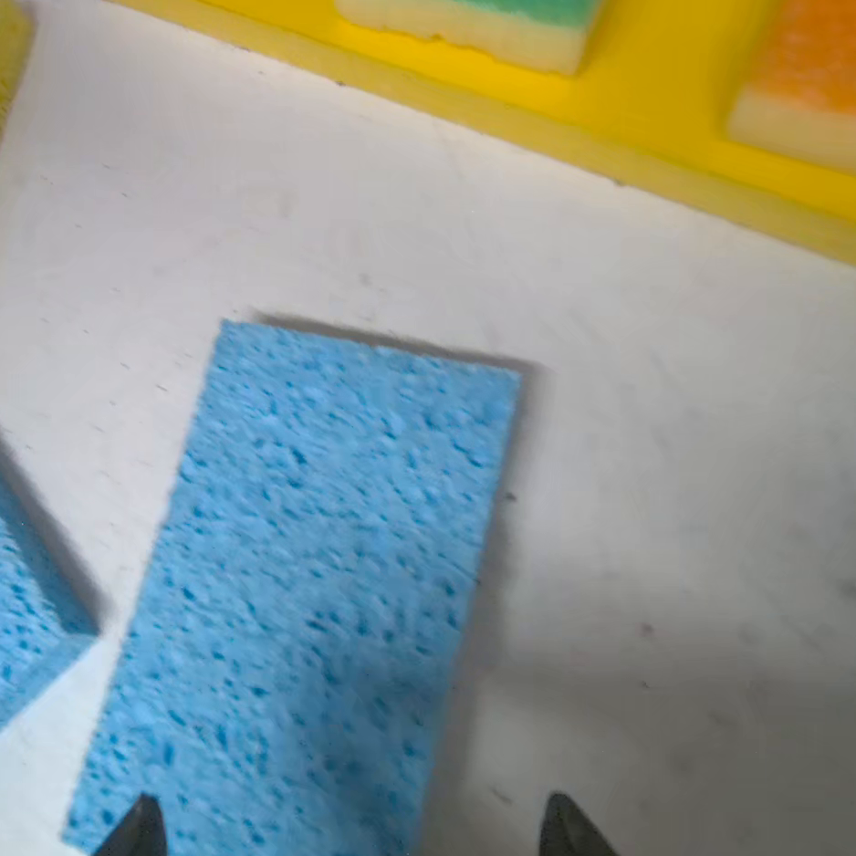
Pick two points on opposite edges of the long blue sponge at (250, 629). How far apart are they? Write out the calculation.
True size ≈ 7.4 cm
Endpoints: (138, 601), (455, 680)
Apparent size = √((455 - 138)² + (680 - 601)²) = 327 px
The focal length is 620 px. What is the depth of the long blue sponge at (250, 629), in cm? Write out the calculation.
Distance from the camera = focal length × true size / apparent size = 620 × 7.4 / 327 = 14.0 cm
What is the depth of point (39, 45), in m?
0.215
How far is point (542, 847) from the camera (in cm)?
9.2
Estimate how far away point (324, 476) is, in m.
0.141
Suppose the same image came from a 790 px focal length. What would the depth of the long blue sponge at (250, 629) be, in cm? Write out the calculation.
Distance from the camera = focal length × true size / apparent size = 790 × 7.4 / 327 = 17.9 cm
